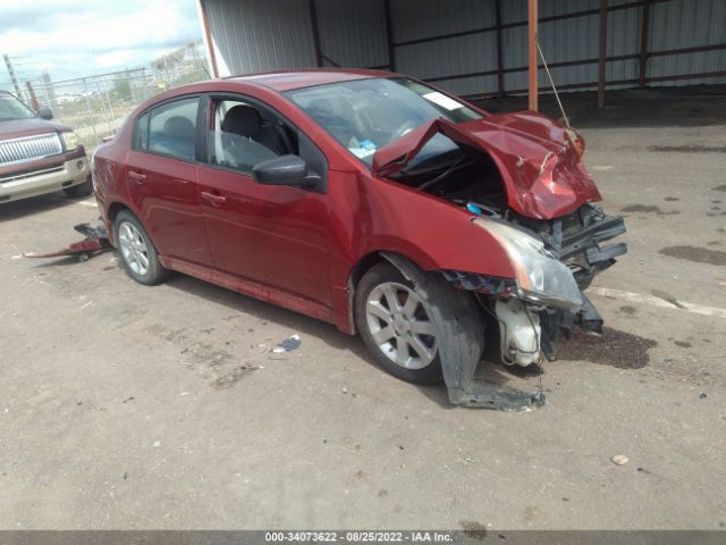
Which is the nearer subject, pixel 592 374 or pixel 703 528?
pixel 703 528

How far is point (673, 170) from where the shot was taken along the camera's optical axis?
24.7 feet

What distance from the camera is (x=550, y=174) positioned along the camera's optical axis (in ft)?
10.3

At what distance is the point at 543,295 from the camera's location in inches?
106

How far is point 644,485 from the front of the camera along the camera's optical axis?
8.13 feet

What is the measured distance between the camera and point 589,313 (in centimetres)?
311

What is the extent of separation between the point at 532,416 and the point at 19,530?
2.48 metres

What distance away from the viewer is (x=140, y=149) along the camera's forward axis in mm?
4875

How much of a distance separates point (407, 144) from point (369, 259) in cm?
68

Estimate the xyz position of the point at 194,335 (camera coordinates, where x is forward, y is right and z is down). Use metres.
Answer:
(4.30, -1.25, 0.47)

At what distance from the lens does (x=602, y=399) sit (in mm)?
3047

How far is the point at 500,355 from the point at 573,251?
0.72 meters

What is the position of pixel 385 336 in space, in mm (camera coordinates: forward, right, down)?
(3398, 130, 375)

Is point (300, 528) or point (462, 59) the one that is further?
point (462, 59)

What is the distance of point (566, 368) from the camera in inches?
132

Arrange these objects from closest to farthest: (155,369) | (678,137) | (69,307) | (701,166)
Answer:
(155,369) → (69,307) → (701,166) → (678,137)

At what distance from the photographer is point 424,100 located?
4199 mm

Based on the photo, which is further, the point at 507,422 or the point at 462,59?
the point at 462,59

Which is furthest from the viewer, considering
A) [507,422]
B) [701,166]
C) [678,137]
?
[678,137]

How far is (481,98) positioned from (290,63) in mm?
5688

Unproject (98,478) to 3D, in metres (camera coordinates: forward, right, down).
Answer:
(2.88, -1.31, 1.02)

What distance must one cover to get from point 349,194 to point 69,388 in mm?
2213

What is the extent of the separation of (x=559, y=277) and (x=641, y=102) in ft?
39.2
